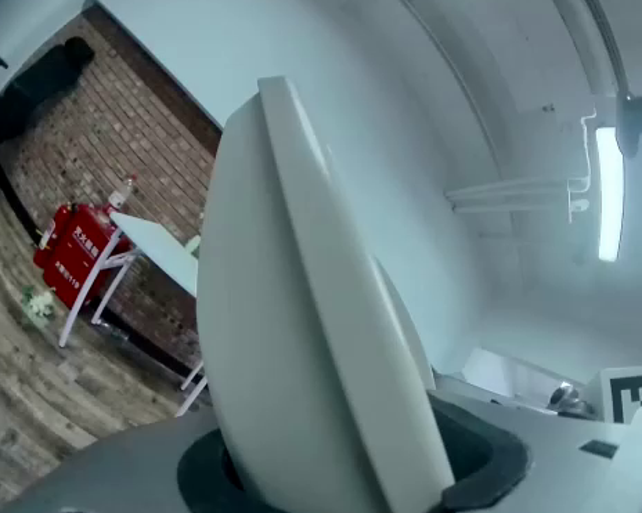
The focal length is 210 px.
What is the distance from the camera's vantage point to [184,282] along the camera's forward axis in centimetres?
75.5

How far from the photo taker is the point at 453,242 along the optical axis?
1.99 meters

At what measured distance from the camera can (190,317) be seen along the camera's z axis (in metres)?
1.25

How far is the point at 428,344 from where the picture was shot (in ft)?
6.39

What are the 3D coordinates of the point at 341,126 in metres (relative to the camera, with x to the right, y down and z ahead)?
(0.121, -0.955, 1.441)

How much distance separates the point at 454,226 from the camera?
1.98 metres

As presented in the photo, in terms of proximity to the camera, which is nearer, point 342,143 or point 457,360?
point 342,143

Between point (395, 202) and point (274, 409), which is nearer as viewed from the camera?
point (274, 409)

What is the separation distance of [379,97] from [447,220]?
132.8 centimetres

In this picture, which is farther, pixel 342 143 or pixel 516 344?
pixel 516 344

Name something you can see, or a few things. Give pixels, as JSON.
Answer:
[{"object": "telephone", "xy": [314, 353]}]

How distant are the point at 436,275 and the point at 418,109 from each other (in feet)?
5.42

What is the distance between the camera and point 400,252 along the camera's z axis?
5.615 feet

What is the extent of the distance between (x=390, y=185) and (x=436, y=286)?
3.686 feet

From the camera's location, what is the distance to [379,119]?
1.55 meters

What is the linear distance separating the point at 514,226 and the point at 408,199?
1.36 m

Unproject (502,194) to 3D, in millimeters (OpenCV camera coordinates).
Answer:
(1497, -590, 1372)

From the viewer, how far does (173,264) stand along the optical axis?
2.685 feet
